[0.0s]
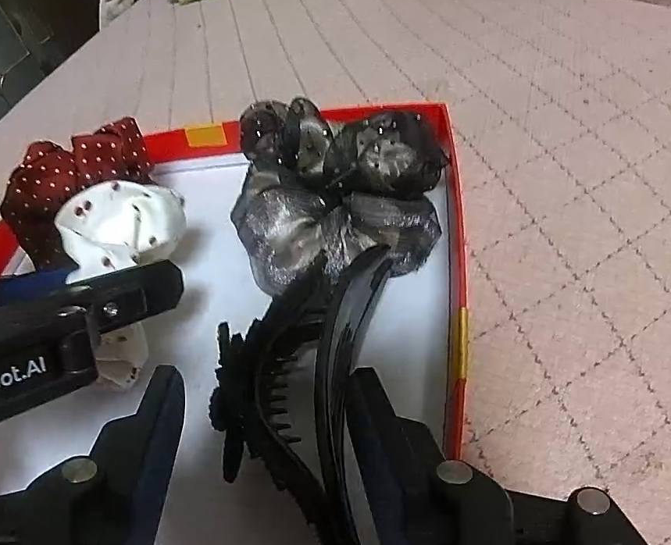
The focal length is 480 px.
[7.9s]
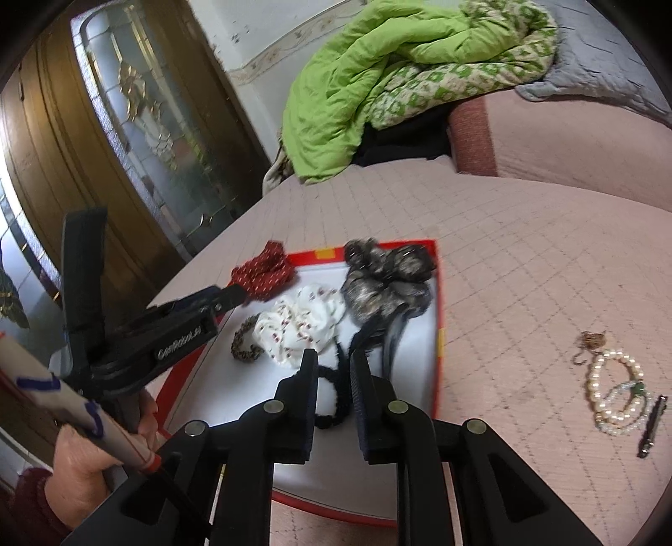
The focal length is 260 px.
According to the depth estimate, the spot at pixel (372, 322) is 19.4 cm from the camera.
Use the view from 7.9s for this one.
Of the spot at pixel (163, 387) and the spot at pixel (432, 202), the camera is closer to the spot at pixel (163, 387).
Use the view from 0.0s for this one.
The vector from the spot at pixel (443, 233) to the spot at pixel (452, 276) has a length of 3.1 cm.
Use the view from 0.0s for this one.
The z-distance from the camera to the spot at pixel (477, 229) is 20.9 cm.
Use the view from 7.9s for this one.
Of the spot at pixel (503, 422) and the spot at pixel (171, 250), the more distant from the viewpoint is the spot at pixel (171, 250).
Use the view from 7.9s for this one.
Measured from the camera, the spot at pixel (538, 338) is 16.3 cm away.
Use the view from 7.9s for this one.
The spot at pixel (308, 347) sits 20.8 cm from the camera.
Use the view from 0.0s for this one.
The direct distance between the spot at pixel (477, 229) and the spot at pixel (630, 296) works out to 7.5 cm.
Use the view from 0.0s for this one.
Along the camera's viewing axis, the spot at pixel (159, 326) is 20.1 cm out.
